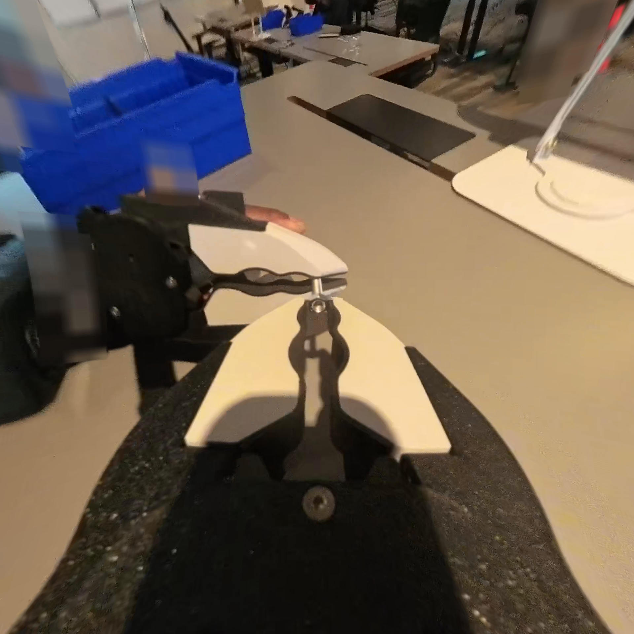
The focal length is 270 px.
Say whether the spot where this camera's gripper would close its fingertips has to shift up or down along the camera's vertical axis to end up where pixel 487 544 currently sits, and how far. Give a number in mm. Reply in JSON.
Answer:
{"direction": "down", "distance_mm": 48}

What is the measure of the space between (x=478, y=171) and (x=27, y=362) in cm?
42.9

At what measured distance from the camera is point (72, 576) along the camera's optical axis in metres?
0.043

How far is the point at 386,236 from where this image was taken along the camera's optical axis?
0.292 metres

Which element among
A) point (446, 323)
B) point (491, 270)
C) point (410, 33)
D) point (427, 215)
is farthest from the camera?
point (410, 33)

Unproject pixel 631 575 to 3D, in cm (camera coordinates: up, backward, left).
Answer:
(-13.1, -13.5, -15.9)

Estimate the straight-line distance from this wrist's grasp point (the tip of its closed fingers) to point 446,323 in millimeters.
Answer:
140

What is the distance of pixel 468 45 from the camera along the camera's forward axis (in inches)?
146.83

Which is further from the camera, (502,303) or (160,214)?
(502,303)

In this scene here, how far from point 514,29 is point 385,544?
6279 mm

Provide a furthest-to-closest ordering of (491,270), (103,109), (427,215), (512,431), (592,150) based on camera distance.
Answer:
(103,109)
(592,150)
(427,215)
(491,270)
(512,431)

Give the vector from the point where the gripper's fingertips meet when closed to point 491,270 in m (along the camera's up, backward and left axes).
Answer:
(0.033, -0.107, -0.165)

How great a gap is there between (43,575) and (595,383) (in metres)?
0.385

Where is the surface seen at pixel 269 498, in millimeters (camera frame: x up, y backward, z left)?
(-33, -49, 9)

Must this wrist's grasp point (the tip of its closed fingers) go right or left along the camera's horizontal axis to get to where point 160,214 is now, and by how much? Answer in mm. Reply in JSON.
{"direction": "left", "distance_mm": 80}

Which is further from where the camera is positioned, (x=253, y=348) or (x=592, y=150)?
(x=592, y=150)

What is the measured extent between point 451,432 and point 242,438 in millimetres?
51

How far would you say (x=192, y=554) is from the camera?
0.139 ft

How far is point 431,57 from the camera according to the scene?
240.9cm

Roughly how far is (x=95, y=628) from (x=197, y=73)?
61.1 cm

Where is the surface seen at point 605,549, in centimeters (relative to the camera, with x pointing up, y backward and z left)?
(-12.3, -14.1, -15.3)

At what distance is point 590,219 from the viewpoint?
0.868 ft

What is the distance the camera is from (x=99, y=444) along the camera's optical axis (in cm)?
20.8

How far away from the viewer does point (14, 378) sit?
85 millimetres

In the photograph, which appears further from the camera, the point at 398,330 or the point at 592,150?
the point at 592,150

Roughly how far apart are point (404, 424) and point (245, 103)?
707mm

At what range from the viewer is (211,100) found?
348 millimetres
